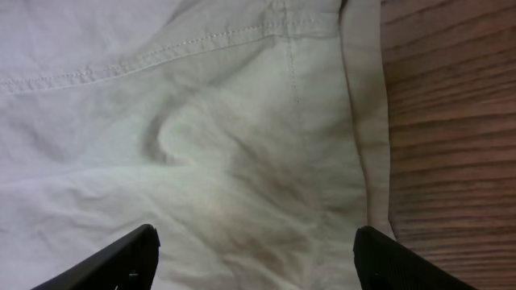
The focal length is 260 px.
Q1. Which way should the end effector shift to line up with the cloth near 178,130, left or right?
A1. Left

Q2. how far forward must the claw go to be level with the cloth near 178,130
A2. 10.0 cm

